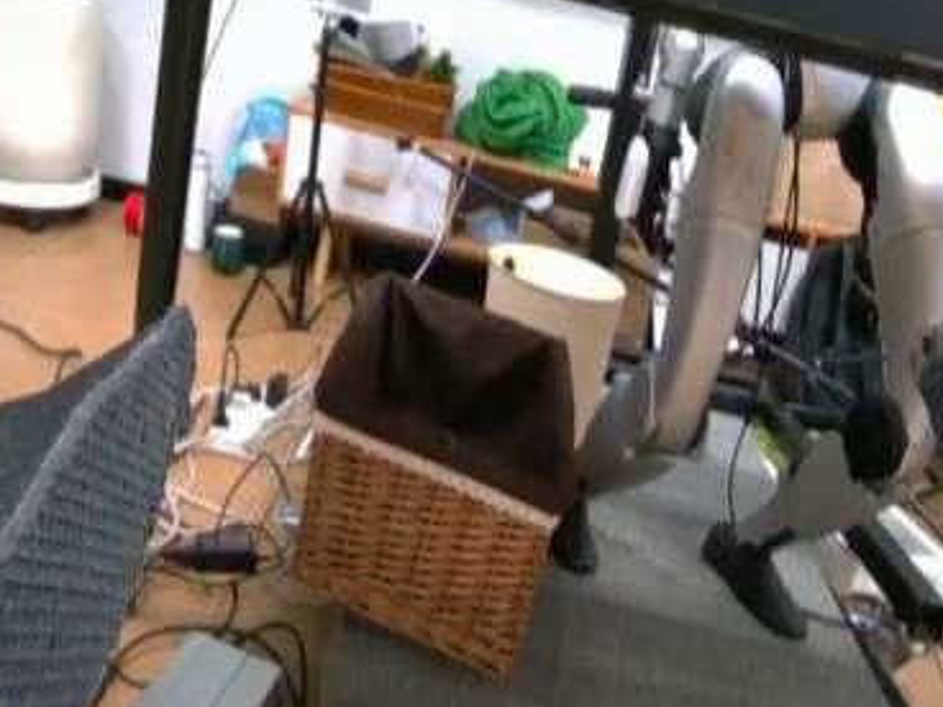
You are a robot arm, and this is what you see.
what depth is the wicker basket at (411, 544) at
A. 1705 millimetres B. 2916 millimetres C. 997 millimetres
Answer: C
